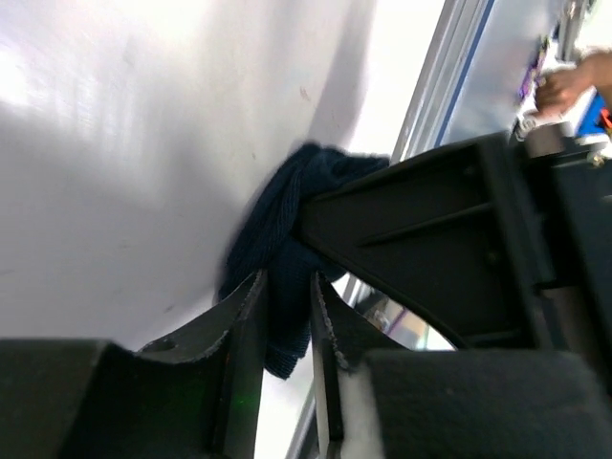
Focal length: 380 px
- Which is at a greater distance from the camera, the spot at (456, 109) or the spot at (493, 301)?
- the spot at (456, 109)
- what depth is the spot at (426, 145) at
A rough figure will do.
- around 294 millimetres
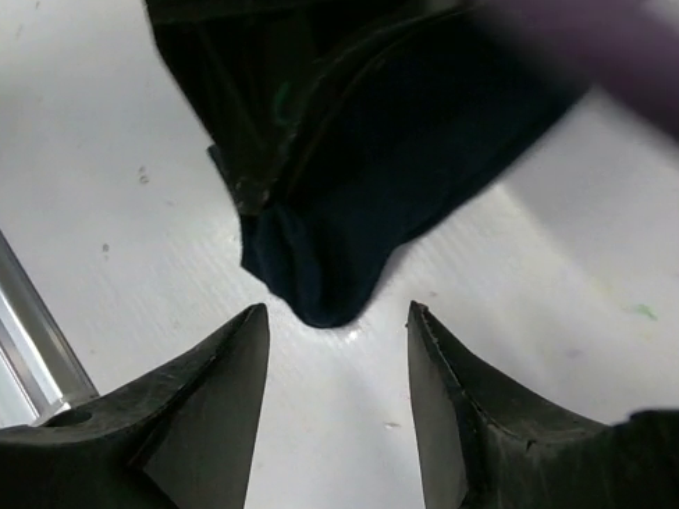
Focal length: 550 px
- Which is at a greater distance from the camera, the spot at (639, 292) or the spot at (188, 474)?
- the spot at (639, 292)
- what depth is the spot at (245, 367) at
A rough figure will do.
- around 122 millimetres
